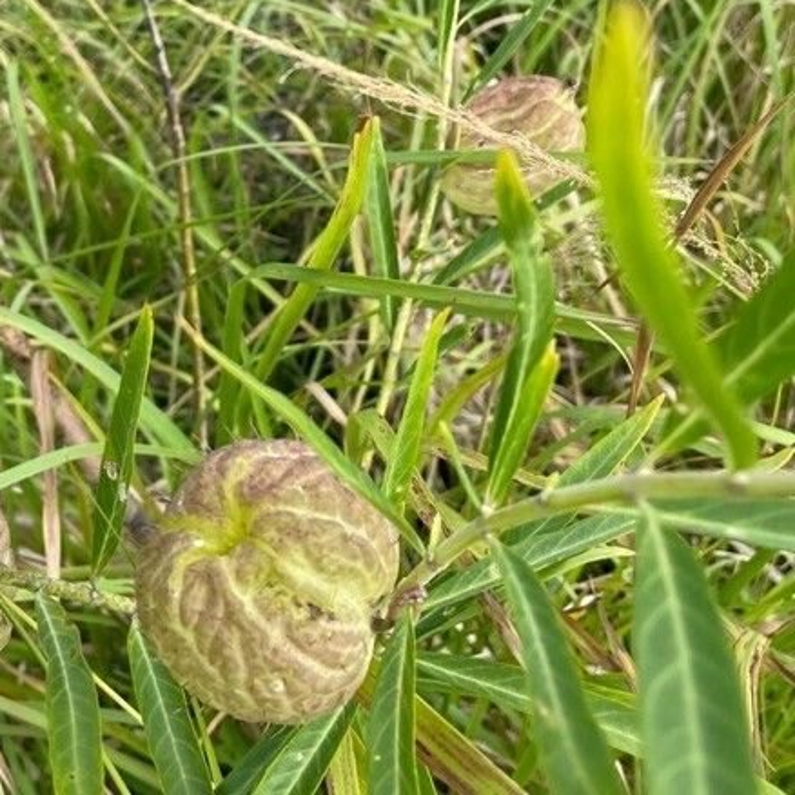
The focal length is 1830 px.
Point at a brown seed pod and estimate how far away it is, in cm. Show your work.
Pixel: (267, 581)
Edge pixels: (264, 719), (267, 440)
Apparent size = √((267 − 264)² + (719 − 440)²) = 279 px
Real size ≈ 6.4 cm
Depth = focal length × real size / apparent size = 1830 × 6.4 / 279 = 42.0 cm
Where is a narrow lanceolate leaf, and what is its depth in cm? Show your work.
Pixel: (645, 220)
Edge pixels: (612, 9), (732, 463)
Apparent size = √((732 − 612)² + (463 − 9)²) = 470 px
Real size ≈ 7.0 cm
Depth = focal length × real size / apparent size = 1830 × 7.0 / 470 = 27.3 cm
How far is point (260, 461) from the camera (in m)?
0.436
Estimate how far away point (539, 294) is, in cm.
37.5
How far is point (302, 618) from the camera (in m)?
0.411
